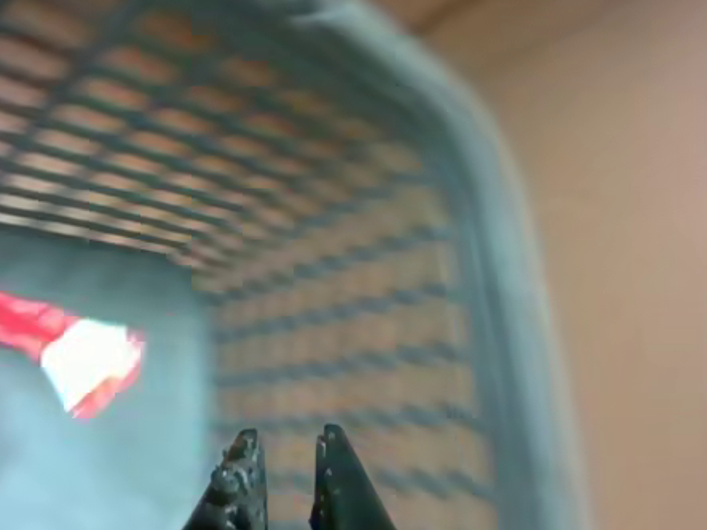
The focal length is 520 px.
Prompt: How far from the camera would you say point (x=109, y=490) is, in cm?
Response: I'd say 31.8 cm.

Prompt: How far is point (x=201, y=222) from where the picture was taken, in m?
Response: 0.352 m.

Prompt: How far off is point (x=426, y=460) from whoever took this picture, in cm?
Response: 29.3 cm or so.

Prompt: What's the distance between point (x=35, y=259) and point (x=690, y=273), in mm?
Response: Straight line: 543 mm.

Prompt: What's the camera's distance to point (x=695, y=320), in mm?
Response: About 497 mm from the camera.

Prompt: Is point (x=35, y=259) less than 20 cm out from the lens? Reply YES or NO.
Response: NO.

